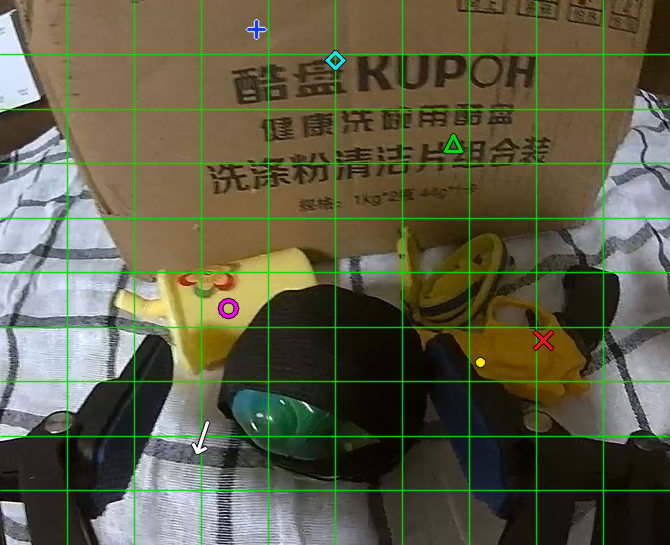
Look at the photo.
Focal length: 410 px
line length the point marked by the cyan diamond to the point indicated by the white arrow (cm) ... 14
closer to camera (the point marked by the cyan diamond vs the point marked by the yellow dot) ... point marked by the cyan diamond
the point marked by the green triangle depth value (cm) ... 14
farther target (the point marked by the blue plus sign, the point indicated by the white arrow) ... point indicated by the white arrow
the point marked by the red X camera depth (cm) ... 14
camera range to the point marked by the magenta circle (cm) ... 14
